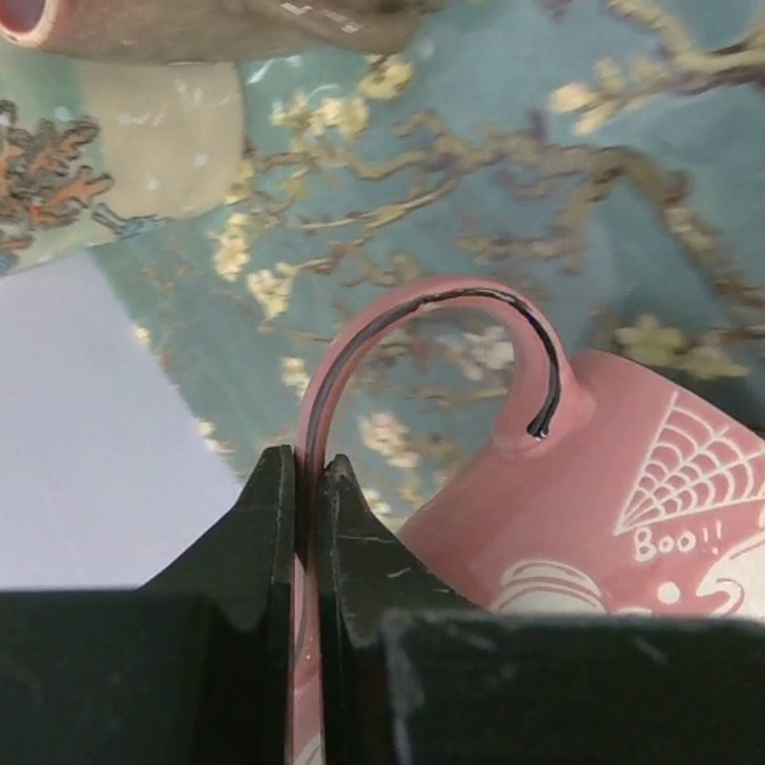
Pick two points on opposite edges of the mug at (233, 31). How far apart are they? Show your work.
Physical size ~ 10.0 cm
Endpoints: (2, 31), (415, 31)
Size in pixels = 415 - 2 = 413 px
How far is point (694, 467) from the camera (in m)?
0.126
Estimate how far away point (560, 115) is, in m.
0.166
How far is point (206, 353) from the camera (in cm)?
32.1
